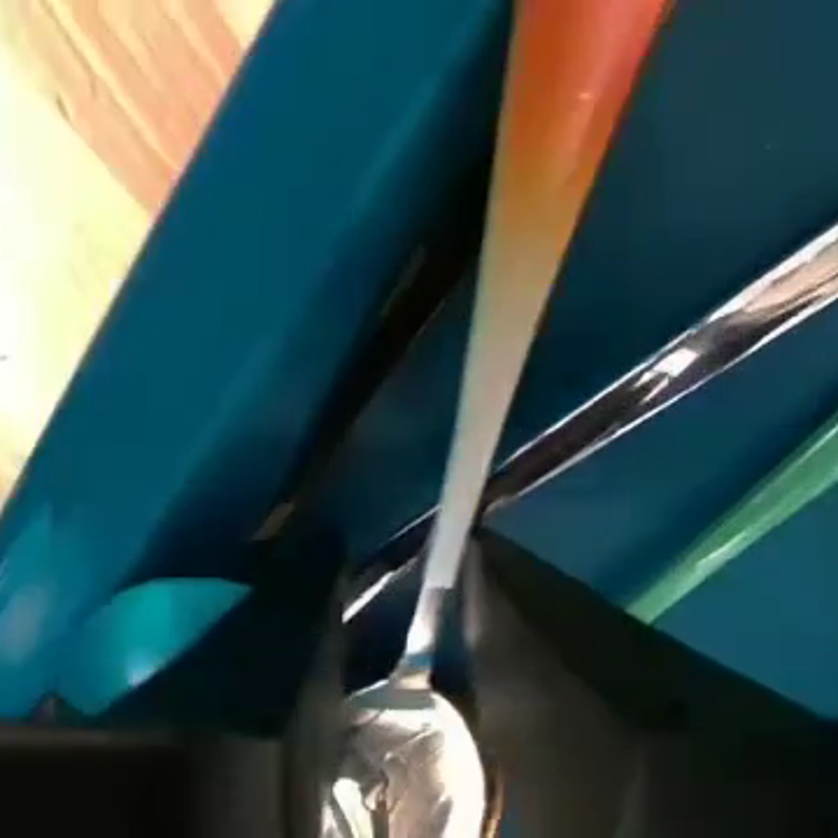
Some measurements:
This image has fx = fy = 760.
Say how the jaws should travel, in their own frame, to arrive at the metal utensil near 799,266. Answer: 50 millimetres right / 42 millimetres up / 3 millimetres forward.
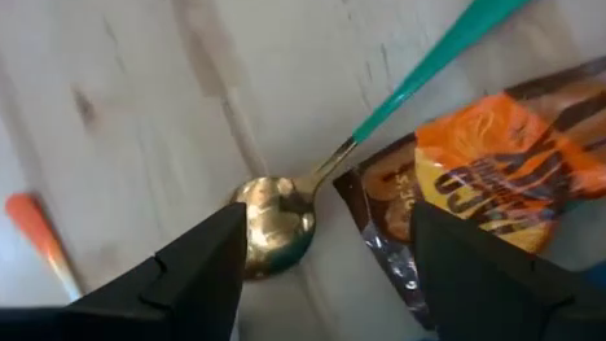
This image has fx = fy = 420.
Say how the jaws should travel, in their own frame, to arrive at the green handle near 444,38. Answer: 50 millimetres right / 38 millimetres up / 77 millimetres forward.
